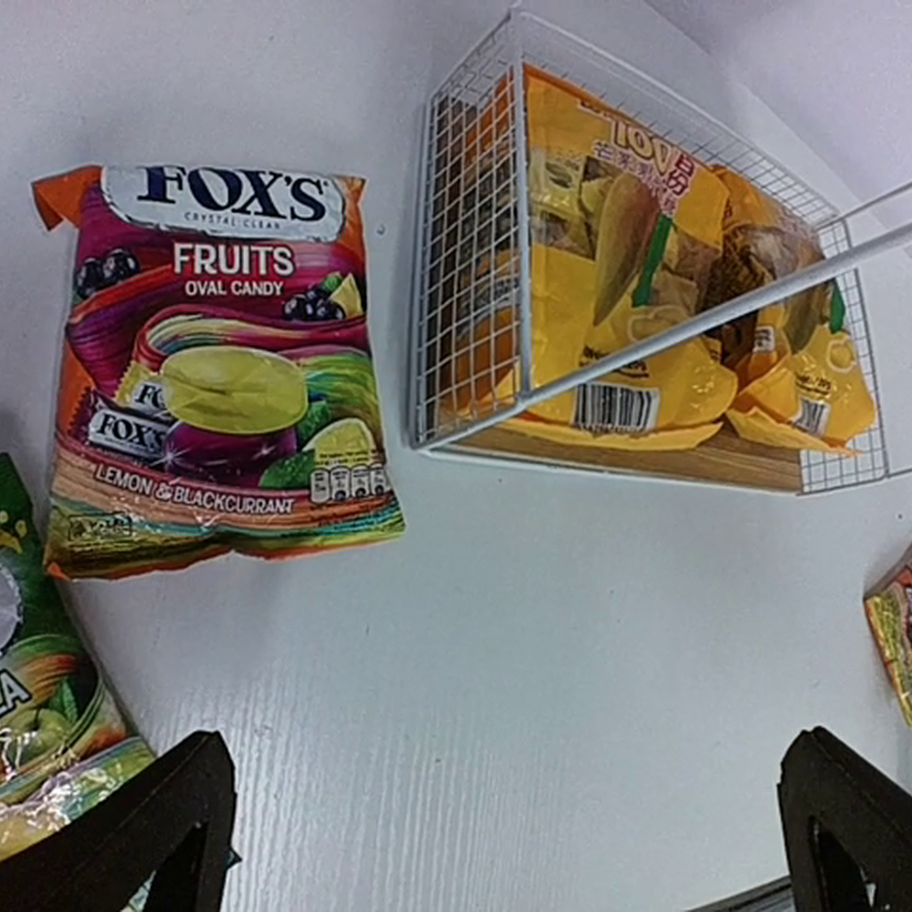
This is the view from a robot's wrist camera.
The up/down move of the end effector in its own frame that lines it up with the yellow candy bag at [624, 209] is 6.7cm up.
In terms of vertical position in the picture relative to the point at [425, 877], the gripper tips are further up.
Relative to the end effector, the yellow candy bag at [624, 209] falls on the right.
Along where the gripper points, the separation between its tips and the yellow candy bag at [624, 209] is 21.8cm.
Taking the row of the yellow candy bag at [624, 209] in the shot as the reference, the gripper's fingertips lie below it.
